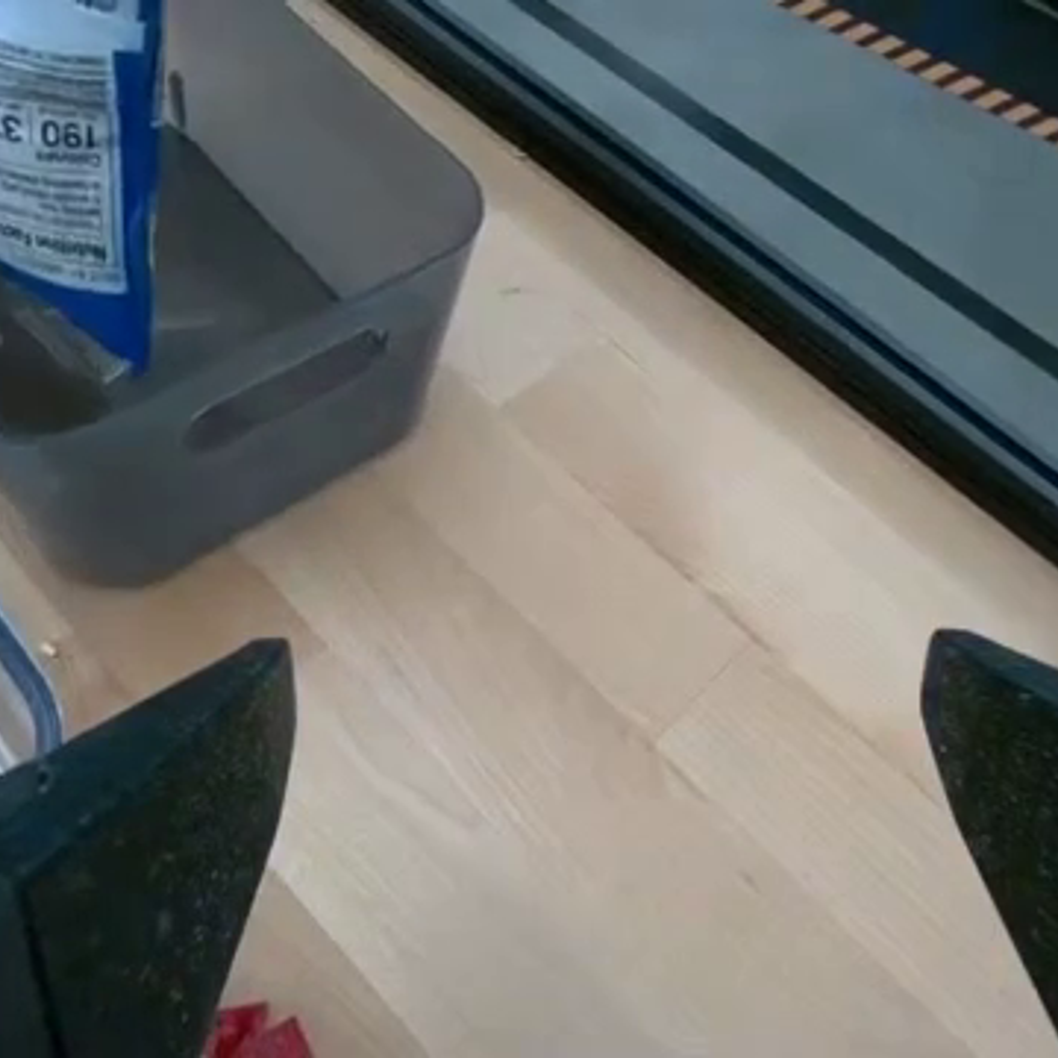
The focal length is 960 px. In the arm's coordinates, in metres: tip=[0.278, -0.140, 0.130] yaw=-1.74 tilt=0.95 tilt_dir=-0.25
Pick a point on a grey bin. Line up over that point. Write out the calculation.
Grey bin: at (257, 351)
Going straight down, the gripper lands at: (499, 936)
Error right in the image ≈ -0.063 m
Error up in the image ≈ 0.106 m
Image right, in the arm's axes = (cos(yaw), sin(yaw)) = (cos(-1.74), sin(-1.74)) = (-0.168, -0.986)
Image up, in the arm's axes = (-sin(yaw), cos(yaw)) = (0.986, -0.168)
Move = error right · image right + error up · image up = -0.063 · (-0.168, -0.986) + 0.106 · (0.986, -0.168) = (0.115, 0.044) m
New position = tip + move = (0.278, -0.140) + (0.115, 0.044) = (0.393, -0.096) m
Length of the move = √(0.115² + 0.044²) = 0.123 m
Lined up before moving (within 0.02 m)? 0.123 ≥ 0.02, so no
